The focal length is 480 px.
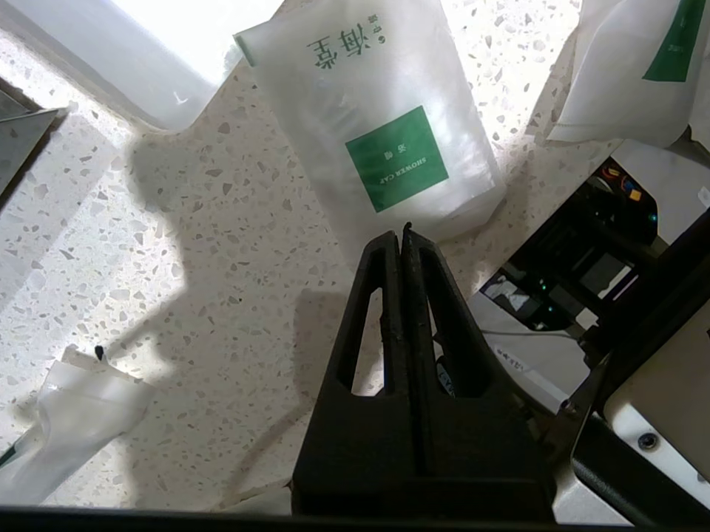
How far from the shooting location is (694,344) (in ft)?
0.83

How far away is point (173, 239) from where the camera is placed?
18.6cm

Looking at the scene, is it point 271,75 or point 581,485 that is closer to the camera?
point 271,75

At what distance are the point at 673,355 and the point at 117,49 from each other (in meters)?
0.30

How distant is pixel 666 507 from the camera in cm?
27.0

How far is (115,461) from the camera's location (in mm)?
222

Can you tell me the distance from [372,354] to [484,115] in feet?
0.35

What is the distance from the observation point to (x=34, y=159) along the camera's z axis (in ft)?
0.56

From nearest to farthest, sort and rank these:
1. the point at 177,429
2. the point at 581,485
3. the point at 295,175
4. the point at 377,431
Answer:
the point at 377,431, the point at 295,175, the point at 177,429, the point at 581,485

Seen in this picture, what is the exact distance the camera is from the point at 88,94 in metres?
0.17

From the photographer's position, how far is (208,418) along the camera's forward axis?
21.8cm

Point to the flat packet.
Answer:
(374,126)

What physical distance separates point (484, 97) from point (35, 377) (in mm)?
215

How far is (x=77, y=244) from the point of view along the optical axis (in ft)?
0.60

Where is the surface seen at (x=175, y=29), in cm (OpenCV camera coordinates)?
(-6.1, -8.1, 16.4)

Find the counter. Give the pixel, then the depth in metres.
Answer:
[204,296], 0.196 metres

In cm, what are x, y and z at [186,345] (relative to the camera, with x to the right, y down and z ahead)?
(-7.1, 3.4, 20.4)

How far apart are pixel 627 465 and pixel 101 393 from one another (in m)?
0.28

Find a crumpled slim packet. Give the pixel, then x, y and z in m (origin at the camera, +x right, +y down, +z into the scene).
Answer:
(64, 413), at (-0.115, 0.058, 0.189)
